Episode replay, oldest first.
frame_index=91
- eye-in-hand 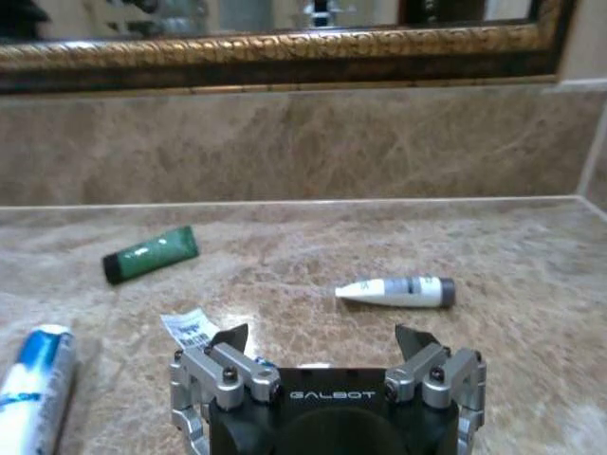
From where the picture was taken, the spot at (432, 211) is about 43.8 cm away.
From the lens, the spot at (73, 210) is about 47.6 cm away.
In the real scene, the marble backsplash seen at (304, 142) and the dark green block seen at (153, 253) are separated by 22.5 cm, point to point.
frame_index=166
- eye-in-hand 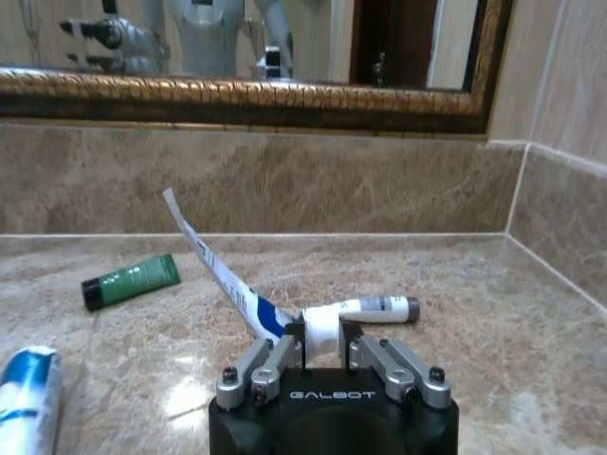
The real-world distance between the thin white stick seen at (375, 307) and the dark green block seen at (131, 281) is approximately 28.1 cm.
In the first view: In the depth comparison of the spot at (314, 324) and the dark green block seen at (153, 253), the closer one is the spot at (314, 324).
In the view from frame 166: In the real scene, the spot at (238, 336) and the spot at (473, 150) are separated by 42.7 cm, point to point.
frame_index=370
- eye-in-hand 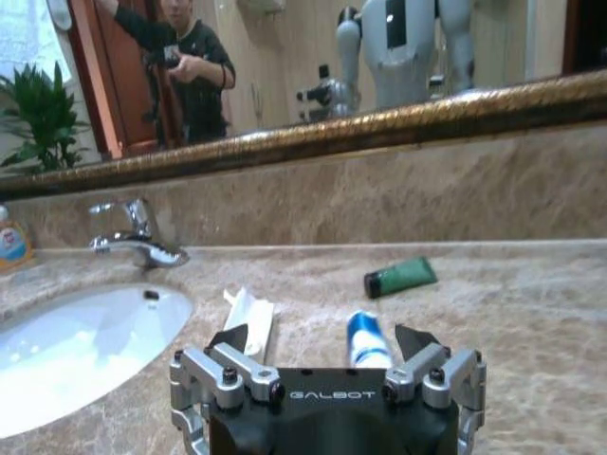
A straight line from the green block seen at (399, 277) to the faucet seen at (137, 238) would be 51.4 cm long.
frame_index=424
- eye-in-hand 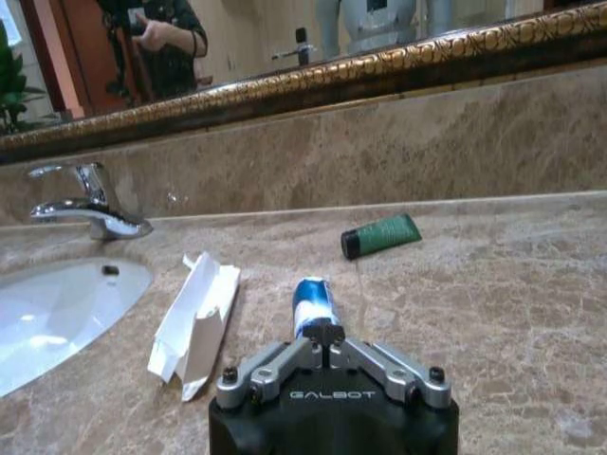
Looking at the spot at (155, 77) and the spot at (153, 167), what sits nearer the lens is the spot at (153, 167).
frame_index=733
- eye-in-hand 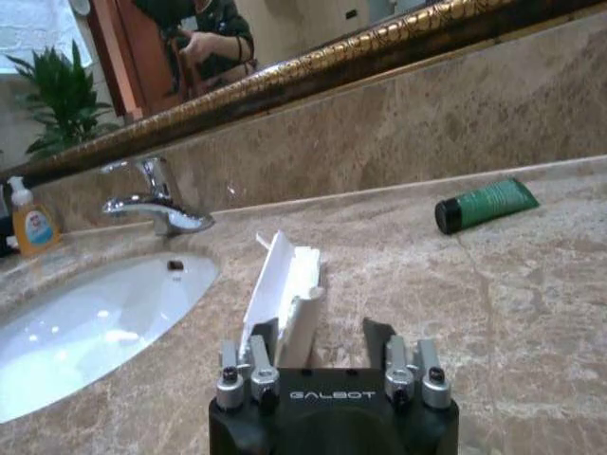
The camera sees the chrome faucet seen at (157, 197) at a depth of 56.1 cm.
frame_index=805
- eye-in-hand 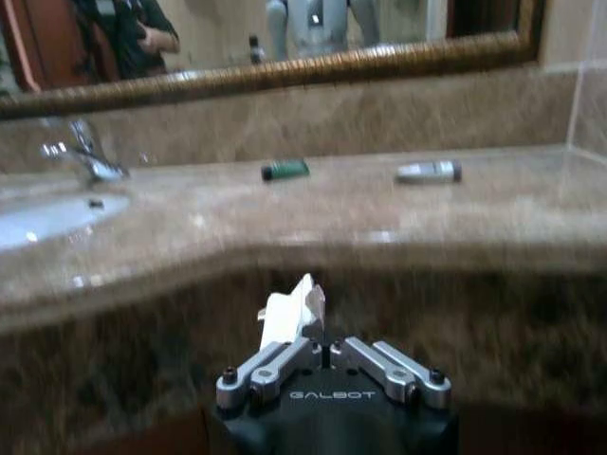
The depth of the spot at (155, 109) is 81.1 cm.
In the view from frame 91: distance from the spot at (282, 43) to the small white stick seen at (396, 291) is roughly 26.4 cm
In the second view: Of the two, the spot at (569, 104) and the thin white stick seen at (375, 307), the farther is the spot at (569, 104).
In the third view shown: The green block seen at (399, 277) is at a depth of 42.3 cm.
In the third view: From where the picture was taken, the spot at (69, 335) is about 54.7 cm away.
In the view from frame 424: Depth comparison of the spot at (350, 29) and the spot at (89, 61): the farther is the spot at (89, 61).
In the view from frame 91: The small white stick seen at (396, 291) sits 30.0 cm from the camera.
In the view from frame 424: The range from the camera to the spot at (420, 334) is 26.2 cm.
